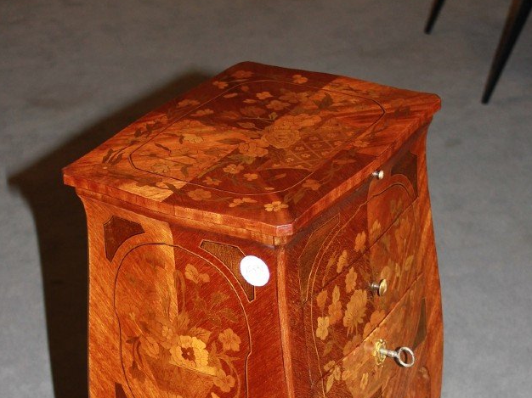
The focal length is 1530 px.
depth from camera for the upper drawer at [358, 289]
Tell me briefly.
Answer: Looking through the camera, the upper drawer at [358, 289] is about 1.53 metres away.
